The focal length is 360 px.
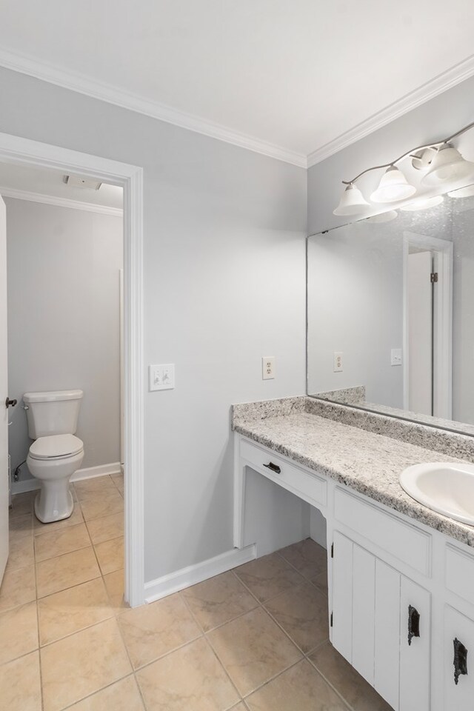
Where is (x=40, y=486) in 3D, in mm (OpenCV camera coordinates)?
(-1525, 1014, 2816)

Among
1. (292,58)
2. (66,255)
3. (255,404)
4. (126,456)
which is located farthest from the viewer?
(66,255)

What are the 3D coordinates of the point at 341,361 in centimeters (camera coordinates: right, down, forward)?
(59, 4, 203)

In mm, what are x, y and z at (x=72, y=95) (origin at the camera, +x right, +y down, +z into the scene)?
(-676, -1065, 1490)

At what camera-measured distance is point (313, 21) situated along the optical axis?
122 centimetres

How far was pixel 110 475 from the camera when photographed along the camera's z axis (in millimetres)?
3211

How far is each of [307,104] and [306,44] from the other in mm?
354

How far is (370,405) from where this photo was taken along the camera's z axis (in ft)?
6.08

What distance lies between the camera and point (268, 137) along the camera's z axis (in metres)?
1.91

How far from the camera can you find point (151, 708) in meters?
1.24

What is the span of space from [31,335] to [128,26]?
2.25 m

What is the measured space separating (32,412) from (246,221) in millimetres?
2157

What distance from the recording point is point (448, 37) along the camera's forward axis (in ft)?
4.21

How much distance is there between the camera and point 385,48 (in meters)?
1.34

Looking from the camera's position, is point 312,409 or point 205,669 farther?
point 312,409

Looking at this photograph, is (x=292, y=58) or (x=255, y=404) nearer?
(x=292, y=58)

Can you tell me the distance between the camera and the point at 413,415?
5.44ft

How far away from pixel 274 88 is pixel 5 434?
2.14 meters

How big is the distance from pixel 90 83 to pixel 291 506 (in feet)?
7.66

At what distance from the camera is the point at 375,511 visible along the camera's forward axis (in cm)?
116

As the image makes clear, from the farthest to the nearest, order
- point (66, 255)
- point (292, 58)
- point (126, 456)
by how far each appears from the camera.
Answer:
point (66, 255) > point (126, 456) > point (292, 58)

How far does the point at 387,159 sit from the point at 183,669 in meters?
2.34

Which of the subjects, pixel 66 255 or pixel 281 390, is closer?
pixel 281 390
